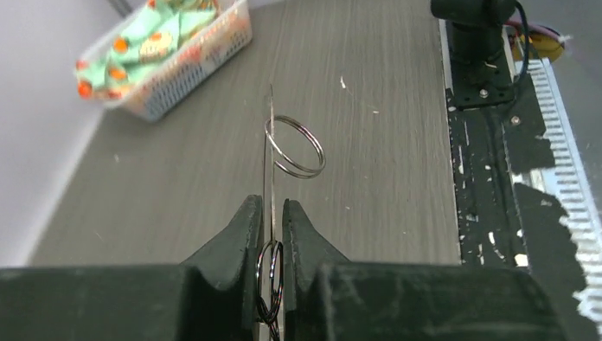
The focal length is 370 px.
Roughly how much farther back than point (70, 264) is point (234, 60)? roughly 152 mm
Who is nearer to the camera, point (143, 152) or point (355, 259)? point (355, 259)
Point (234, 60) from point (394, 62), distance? roughly 327 mm
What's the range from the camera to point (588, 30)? roughly 513 mm
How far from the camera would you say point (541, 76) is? roughly 500 mm
